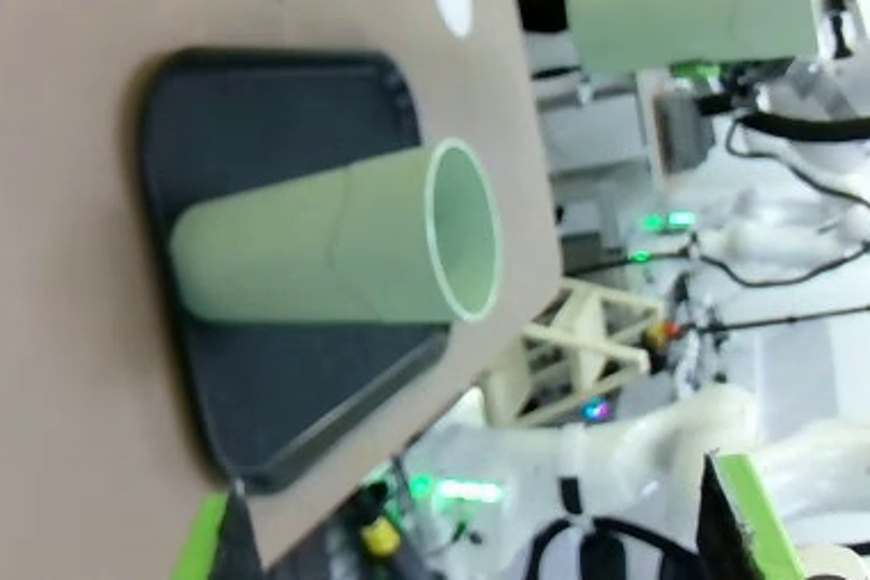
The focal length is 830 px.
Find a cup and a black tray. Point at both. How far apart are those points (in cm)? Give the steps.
Cup: at (375, 240), depth ≈ 36.7 cm
Black tray: at (234, 122), depth ≈ 50.4 cm
Gap in the image plane ≈ 11.3 cm
Depth gap = 50.4 - 36.7 = 13.7 cm
Straight-line distance = √(gap in the image plane² + depth gap²) = √(11.3² + 13.7²) = 17.8 cm
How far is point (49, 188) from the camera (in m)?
0.37
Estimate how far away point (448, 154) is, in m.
0.40
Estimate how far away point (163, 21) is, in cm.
45.5
